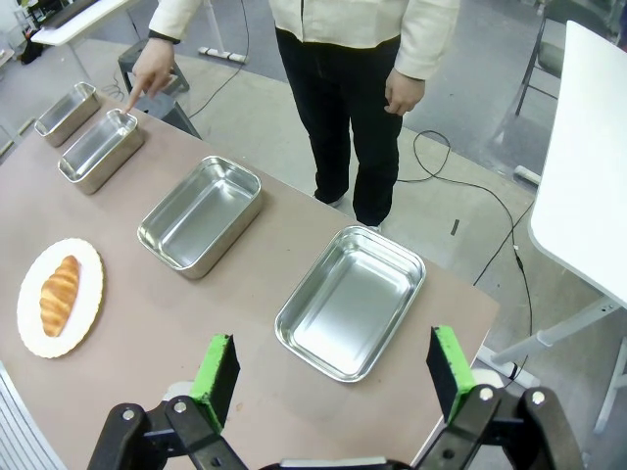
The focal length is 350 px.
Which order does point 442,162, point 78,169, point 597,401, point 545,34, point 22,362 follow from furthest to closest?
1. point 545,34
2. point 442,162
3. point 597,401
4. point 78,169
5. point 22,362

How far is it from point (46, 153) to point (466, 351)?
1.013 m

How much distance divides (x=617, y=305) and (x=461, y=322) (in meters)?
0.397

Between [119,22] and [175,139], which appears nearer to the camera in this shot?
[175,139]

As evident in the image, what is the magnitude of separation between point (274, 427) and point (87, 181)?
0.550 metres

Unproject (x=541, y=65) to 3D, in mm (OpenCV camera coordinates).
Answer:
(1266, -988, 1505)

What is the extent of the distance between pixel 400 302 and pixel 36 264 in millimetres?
658

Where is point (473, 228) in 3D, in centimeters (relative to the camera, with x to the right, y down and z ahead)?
(73.0, -6.2, 150.8)

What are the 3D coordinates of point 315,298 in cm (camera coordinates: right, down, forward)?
(0.2, 7.6, 47.6)

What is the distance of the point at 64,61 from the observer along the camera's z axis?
2.744 m

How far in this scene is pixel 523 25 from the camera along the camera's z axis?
8.073ft

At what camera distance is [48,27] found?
46.57 inches

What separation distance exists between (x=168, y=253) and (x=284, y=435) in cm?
32.8

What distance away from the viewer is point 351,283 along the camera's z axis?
490mm

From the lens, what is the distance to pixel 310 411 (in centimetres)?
40.9

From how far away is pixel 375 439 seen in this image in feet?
1.265

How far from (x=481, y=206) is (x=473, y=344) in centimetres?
131.2

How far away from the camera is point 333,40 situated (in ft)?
2.198

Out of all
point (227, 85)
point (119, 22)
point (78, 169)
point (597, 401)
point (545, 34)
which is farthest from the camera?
point (119, 22)

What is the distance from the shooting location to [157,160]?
63.8cm

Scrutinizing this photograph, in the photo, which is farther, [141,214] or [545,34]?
[545,34]

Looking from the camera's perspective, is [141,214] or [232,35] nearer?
[141,214]

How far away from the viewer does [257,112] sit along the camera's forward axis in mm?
2024
